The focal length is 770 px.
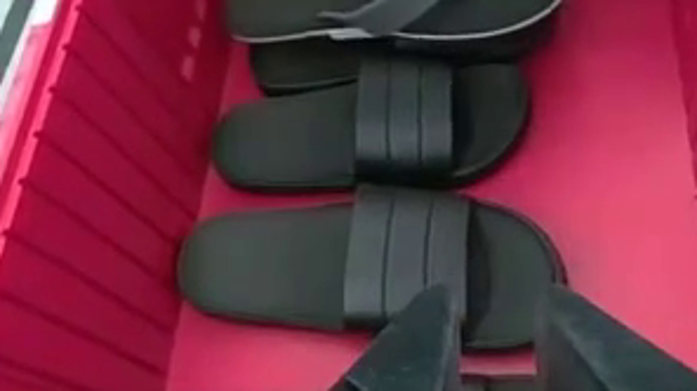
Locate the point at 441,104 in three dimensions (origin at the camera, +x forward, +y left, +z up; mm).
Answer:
(560, -70, 67)

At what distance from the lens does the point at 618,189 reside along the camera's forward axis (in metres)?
0.538

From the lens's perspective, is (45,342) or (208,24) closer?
(45,342)

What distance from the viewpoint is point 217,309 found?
57.0 centimetres

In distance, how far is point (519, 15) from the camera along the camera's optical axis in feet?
1.807

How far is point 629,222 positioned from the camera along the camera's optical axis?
0.524 meters

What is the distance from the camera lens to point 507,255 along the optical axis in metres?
0.520

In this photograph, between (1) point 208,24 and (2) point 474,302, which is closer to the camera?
(2) point 474,302

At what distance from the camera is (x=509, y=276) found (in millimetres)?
513

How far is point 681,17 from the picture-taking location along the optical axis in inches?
21.70

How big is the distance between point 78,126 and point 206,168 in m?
0.159

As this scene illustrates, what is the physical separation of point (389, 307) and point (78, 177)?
0.698ft

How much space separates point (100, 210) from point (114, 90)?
8.6 centimetres

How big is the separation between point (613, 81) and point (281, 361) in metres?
0.330

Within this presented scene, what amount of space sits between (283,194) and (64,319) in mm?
192

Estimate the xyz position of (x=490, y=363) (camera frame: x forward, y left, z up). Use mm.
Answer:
(510, -97, -113)

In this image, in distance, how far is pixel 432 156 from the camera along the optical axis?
0.545 meters

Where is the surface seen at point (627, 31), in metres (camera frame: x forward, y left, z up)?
(0.595, -0.226, 0.133)

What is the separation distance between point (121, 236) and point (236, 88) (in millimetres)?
199

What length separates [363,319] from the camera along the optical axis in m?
0.494
